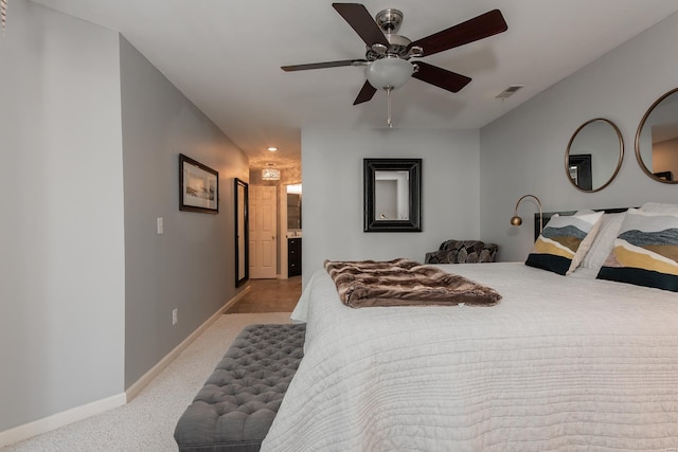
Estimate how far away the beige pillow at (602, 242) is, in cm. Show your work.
Opposite edges: (621, 212), (591, 272)
Real span ≈ 41.0 cm
Apparent span = √((621 - 591)² + (272 - 212)²) = 67 px
Focal length ≈ 350 px
Depth = focal length × real span / apparent span = 350 × 41.0 / 67 = 214.2 cm
